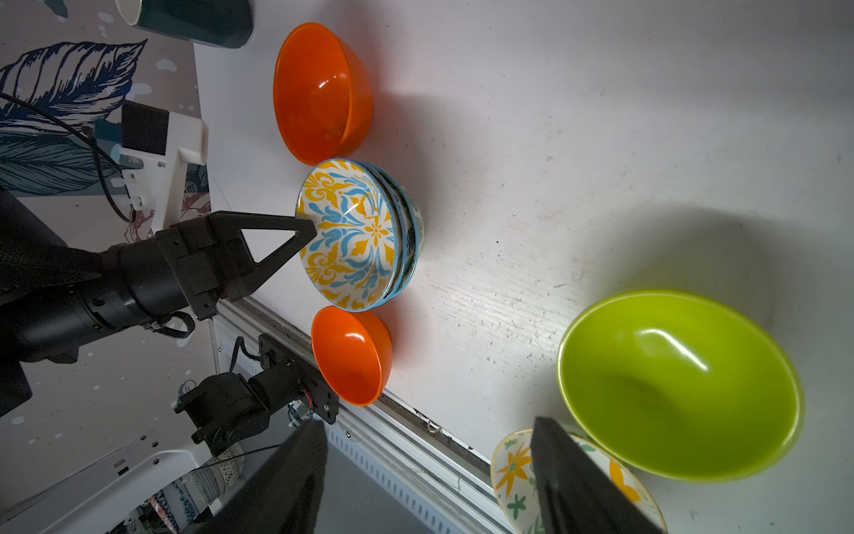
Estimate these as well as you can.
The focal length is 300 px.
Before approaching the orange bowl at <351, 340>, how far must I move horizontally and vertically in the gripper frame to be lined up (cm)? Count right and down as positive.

-9.7, 15.7

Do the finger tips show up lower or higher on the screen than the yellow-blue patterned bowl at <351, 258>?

lower

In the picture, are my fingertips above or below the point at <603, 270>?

below

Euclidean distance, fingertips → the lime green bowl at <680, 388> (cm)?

20.5

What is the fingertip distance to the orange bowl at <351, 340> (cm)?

29.6

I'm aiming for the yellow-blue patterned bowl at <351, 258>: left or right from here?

left

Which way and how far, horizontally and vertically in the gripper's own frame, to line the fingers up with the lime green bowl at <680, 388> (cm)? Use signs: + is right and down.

17.1, 7.3

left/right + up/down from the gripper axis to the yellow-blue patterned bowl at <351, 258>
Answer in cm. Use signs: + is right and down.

-7.6, 3.8

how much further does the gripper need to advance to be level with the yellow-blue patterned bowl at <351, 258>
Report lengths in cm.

20.1

